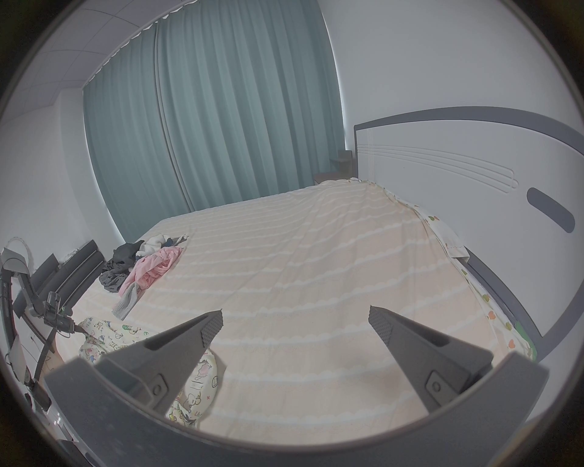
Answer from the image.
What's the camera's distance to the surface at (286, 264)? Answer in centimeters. Depth: 50.1 cm.
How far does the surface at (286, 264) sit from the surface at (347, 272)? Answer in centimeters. I get 20.2 cm.
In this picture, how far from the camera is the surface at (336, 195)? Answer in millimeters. 735 mm.
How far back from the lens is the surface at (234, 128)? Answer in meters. 1.251 m, roughly.
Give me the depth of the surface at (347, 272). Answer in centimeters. It's about 37.4 cm away.
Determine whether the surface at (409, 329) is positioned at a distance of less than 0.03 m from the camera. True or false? false
